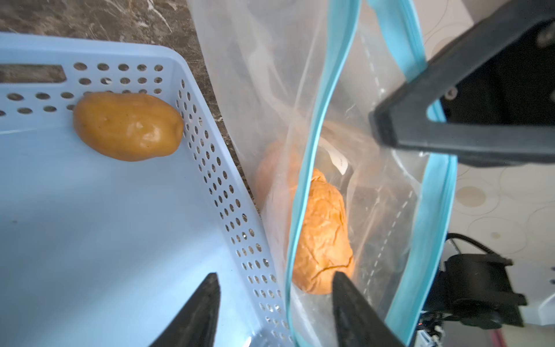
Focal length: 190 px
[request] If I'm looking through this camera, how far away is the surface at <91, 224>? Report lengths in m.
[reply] approx. 0.177 metres
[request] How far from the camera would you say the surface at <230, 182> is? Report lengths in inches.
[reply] approx. 7.5 inches
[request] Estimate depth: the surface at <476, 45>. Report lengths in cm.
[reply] approx. 7.2 centimetres
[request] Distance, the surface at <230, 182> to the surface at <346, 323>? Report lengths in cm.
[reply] approx. 14.2 centimetres
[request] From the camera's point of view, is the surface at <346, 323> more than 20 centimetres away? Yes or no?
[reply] no
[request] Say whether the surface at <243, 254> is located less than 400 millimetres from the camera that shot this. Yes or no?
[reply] yes
